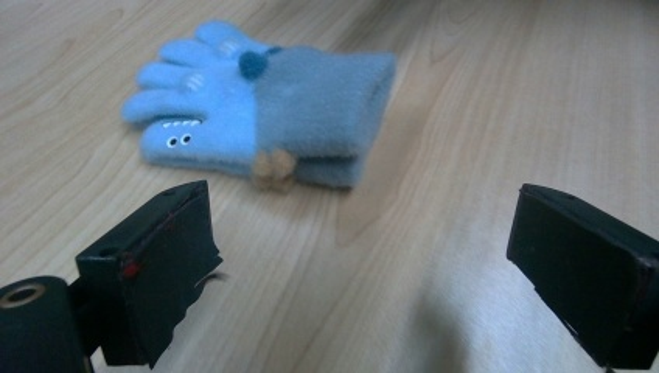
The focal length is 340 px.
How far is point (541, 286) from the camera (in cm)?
8.1
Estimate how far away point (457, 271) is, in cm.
12.6
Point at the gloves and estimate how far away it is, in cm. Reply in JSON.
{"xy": [260, 109], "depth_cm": 14.5}
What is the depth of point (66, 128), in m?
0.18
